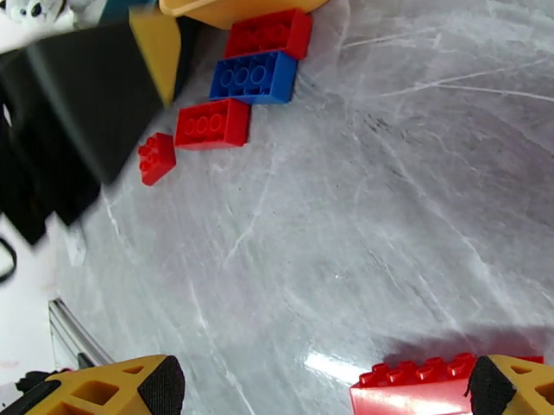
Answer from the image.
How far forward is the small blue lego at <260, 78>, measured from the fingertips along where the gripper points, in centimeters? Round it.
19 cm.
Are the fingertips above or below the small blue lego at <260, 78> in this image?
Below.
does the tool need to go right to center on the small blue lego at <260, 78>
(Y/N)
N.
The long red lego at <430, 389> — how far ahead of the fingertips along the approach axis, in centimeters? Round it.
3 cm.
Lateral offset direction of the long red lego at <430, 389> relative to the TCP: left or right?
Right.
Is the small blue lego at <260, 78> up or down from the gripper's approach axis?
Up.
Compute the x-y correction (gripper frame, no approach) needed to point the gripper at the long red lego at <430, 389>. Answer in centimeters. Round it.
Right: 5 cm, then down: 6 cm.
